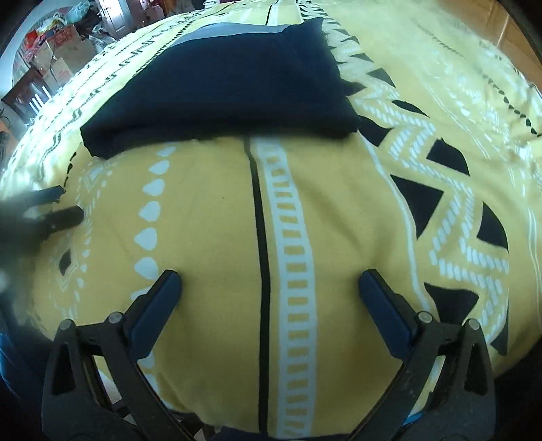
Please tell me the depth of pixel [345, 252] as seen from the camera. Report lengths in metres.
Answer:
0.096
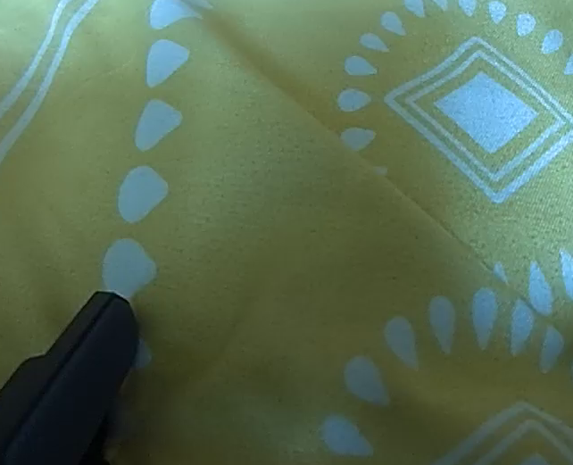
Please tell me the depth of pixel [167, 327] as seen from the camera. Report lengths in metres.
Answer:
0.133
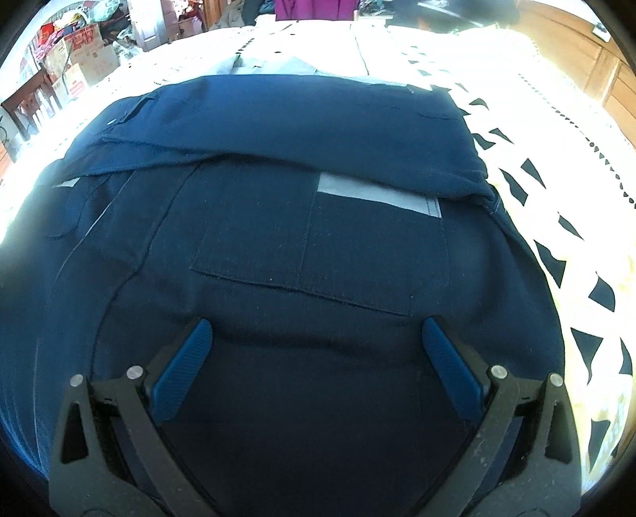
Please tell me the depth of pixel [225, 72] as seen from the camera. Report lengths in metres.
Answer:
0.304
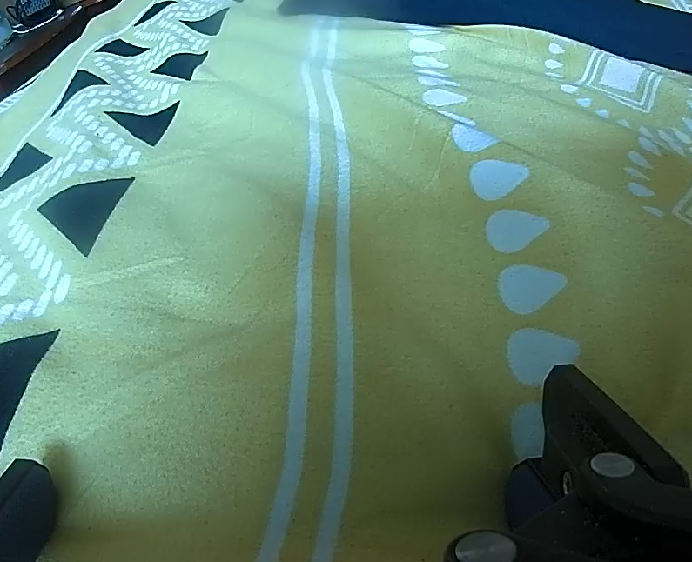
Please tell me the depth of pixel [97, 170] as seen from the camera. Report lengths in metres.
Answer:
0.205
